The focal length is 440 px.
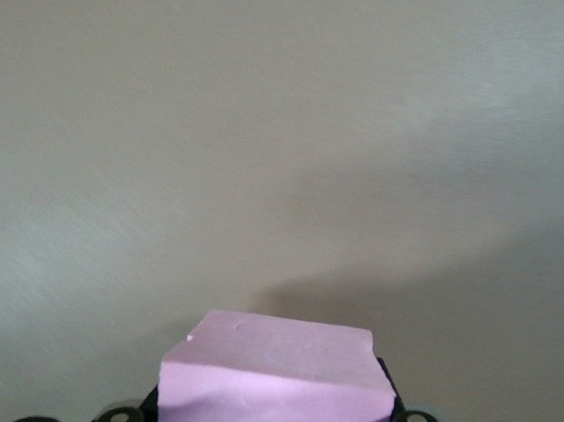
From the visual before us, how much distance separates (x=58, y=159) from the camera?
0.210 meters

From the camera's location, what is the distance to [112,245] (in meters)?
0.209

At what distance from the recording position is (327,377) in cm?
11.5

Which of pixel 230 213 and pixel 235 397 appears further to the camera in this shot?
pixel 230 213

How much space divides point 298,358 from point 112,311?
0.118 metres

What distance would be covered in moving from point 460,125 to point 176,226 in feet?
0.474

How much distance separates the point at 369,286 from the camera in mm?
208

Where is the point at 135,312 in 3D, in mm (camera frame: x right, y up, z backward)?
(-69, -48, -209)

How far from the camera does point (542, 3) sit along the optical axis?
20.7cm

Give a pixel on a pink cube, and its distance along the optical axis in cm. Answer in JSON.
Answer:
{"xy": [271, 401], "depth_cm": 11.1}

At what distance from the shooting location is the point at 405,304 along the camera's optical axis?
20.7cm

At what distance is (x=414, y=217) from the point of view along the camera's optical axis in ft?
0.681

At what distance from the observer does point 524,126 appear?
0.207m

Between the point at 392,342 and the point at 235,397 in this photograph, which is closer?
the point at 235,397

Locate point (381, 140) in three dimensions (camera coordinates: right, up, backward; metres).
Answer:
(0.048, 0.034, -0.208)

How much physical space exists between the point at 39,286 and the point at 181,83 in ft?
0.383

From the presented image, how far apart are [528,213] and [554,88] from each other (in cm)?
6.3
